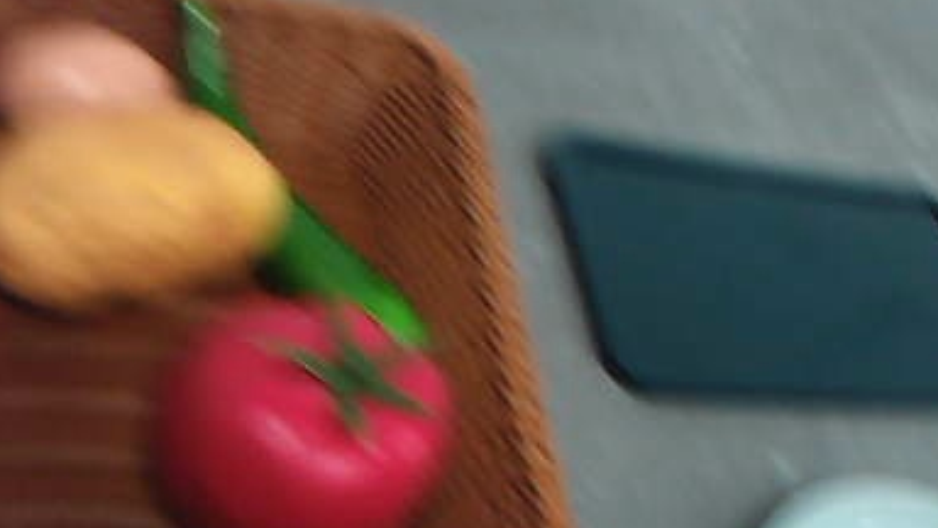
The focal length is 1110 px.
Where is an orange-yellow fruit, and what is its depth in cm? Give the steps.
Location: (128, 206)
Edge pixels: (99, 104), (131, 302)
Size in pixels = √((131 - 99)² + (302 - 104)²) = 201 px
Real size ≈ 6.2 cm
Depth = focal length · real size / size in pixels = 1110 · 6.2 / 201 = 34.2 cm
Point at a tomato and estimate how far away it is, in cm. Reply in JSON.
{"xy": [299, 431], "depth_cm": 29.7}
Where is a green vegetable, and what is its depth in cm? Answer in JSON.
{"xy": [299, 240], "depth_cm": 39.3}
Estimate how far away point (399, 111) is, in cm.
45.3
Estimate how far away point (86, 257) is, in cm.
33.8
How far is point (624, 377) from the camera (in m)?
0.47
